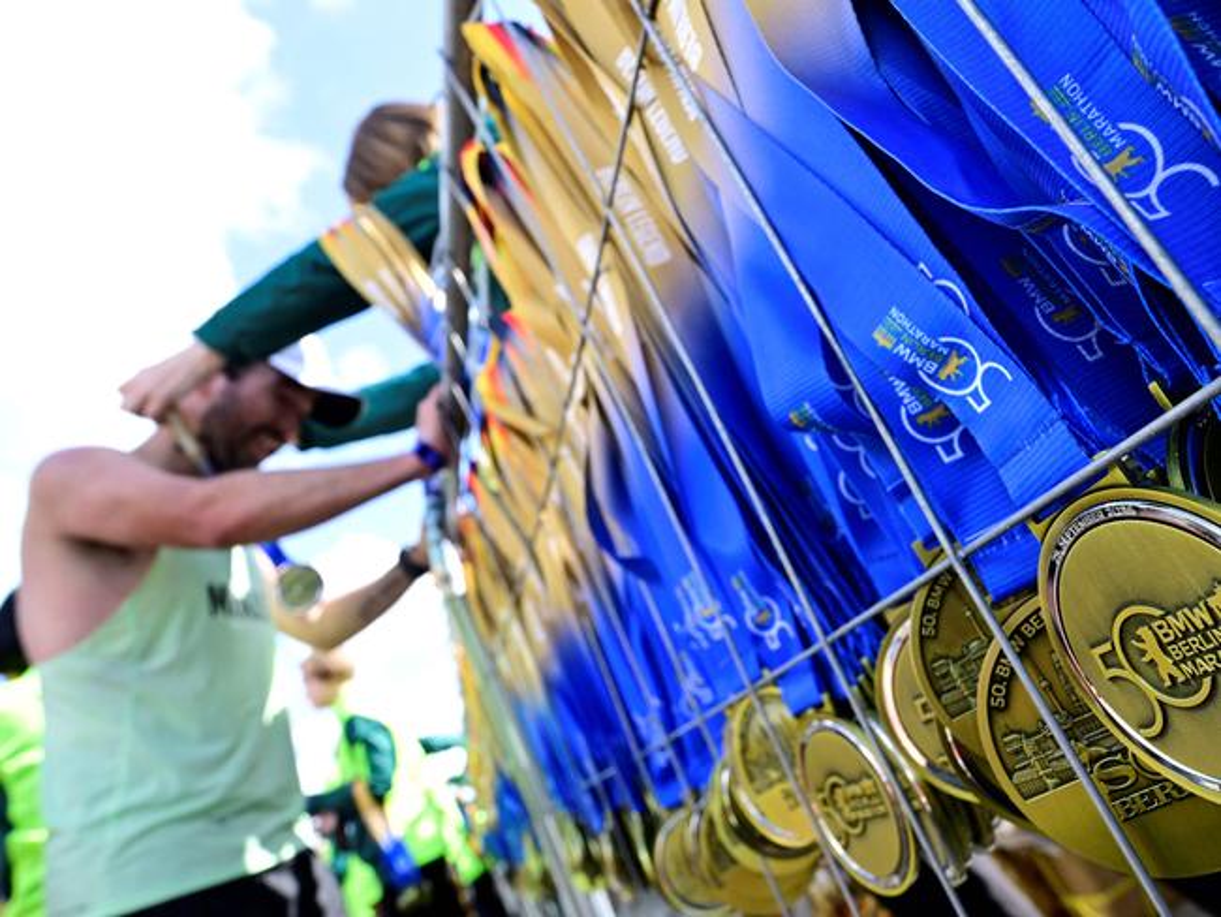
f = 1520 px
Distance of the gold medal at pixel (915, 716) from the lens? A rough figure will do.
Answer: Approximately 63 centimetres
